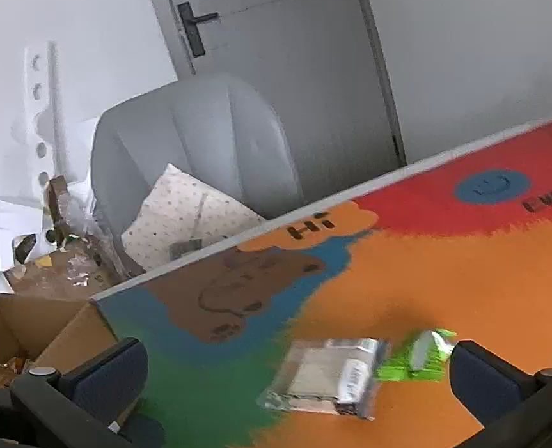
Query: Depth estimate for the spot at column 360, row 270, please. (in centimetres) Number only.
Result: 46
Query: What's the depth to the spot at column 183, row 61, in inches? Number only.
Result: 74
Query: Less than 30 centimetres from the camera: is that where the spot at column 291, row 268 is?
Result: no
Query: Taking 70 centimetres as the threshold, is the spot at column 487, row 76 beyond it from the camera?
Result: yes
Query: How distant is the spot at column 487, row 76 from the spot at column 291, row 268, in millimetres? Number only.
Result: 1172
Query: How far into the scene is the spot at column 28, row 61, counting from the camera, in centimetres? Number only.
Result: 169
